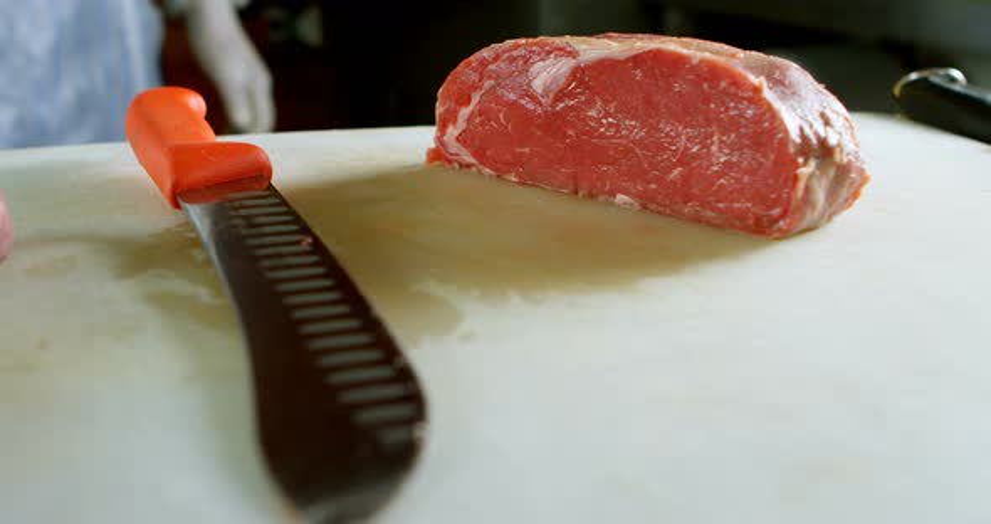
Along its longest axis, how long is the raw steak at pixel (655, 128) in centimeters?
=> 18.6
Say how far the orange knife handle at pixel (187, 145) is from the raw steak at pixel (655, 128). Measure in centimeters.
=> 20.3
